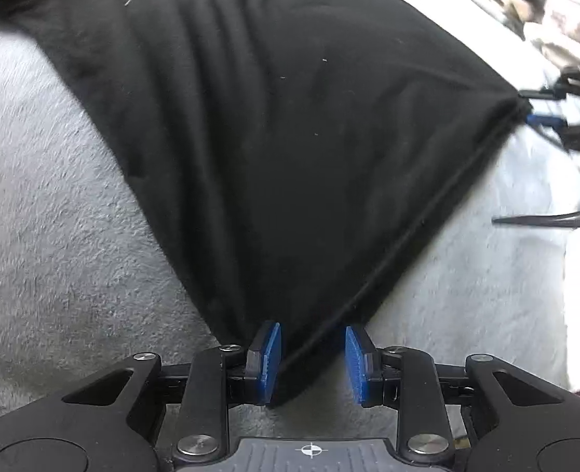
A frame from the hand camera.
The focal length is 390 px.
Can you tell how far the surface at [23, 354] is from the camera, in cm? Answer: roughly 13.8 cm
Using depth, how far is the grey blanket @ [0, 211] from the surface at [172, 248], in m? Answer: roughly 0.097 m
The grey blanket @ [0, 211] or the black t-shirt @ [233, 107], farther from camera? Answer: the black t-shirt
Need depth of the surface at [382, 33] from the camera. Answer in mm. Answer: roughly 352 mm
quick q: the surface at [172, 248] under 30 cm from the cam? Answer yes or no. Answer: yes
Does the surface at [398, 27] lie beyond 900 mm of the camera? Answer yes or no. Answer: no
